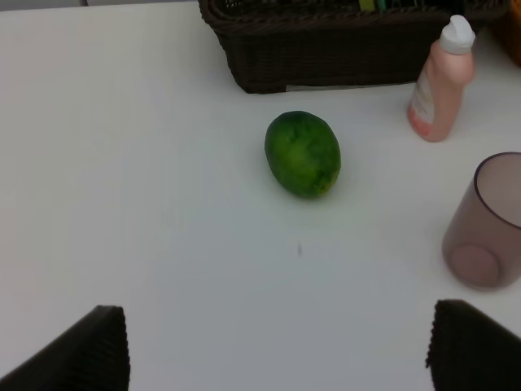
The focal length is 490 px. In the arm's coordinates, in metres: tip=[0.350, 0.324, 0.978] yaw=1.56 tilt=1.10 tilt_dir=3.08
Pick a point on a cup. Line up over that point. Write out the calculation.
Cup: at (487, 225)
Going straight down, the gripper lands: below the picture
Offset right in the picture ≈ 0.161 m
Offset up in the picture ≈ 0.144 m
Picture right, in the arm's axes = (cos(yaw), sin(yaw)) = (cos(1.56), sin(1.56)) = (0.011, 1.000)
Picture up, in the arm's axes = (-sin(yaw), cos(yaw)) = (-1.000, 0.011)
Move = offset right × picture right + offset up × picture up = 0.161 × (0.011, 1.000) + 0.144 × (-1.000, 0.011) = (-0.142, 0.163) m
Goal = tip + move = (0.350, 0.324) + (-0.142, 0.163) = (0.208, 0.487) m
Length of the move = √((-0.142)² + 0.163²) = 0.216 m
Lined up before the move (within 0.02 m)? 0.216 ≥ 0.02, so no
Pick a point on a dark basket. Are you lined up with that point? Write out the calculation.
Dark basket: at (326, 58)
Going straight down, the gripper lands: below the picture
Offset right in the picture ≈ 0.077 m
Offset up in the picture ≈ 0.368 m
Picture right, in the arm's axes = (cos(yaw), sin(yaw)) = (cos(1.56), sin(1.56)) = (0.011, 1.000)
Picture up, in the arm's axes = (-sin(yaw), cos(yaw)) = (-1.000, 0.011)
Move = offset right × picture right + offset up × picture up = 0.077 × (0.011, 1.000) + 0.368 × (-1.000, 0.011) = (-0.367, 0.081) m
Goal = tip + move = (0.350, 0.324) + (-0.367, 0.081) = (-0.017, 0.405) m
Length of the move = √((-0.367)² + 0.081²) = 0.376 m
Lined up (within 0.02 m)? 0.376 ≥ 0.02, so no
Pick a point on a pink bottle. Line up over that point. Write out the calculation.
Pink bottle: at (440, 82)
Going straight down, the gripper lands: below the picture
Offset right in the picture ≈ 0.168 m
Offset up in the picture ≈ 0.303 m
Picture right, in the arm's axes = (cos(yaw), sin(yaw)) = (cos(1.56), sin(1.56)) = (0.011, 1.000)
Picture up, in the arm's axes = (-sin(yaw), cos(yaw)) = (-1.000, 0.011)
Move = offset right × picture right + offset up × picture up = 0.168 × (0.011, 1.000) + 0.303 × (-1.000, 0.011) = (-0.301, 0.171) m
Goal = tip + move = (0.350, 0.324) + (-0.301, 0.171) = (0.049, 0.495) m
Length of the move = √((-0.301)² + 0.171²) = 0.346 m
Lined up before the move (within 0.02 m)? 0.346 ≥ 0.02, so no
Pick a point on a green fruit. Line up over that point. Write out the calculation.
Green fruit: at (303, 153)
Going straight down, the gripper lands: below the picture
Offset right in the picture ≈ 0.047 m
Offset up in the picture ≈ 0.243 m
Picture right, in the arm's axes = (cos(yaw), sin(yaw)) = (cos(1.56), sin(1.56)) = (0.011, 1.000)
Picture up, in the arm's axes = (-sin(yaw), cos(yaw)) = (-1.000, 0.011)
Move = offset right × picture right + offset up × picture up = 0.047 × (0.011, 1.000) + 0.243 × (-1.000, 0.011) = (-0.242, 0.050) m
Goal = tip + move = (0.350, 0.324) + (-0.242, 0.050) = (0.108, 0.374) m
Length of the move = √((-0.242)² + 0.050²) = 0.247 m
Lined up before the move (within 0.02 m)? 0.247 ≥ 0.02, so no
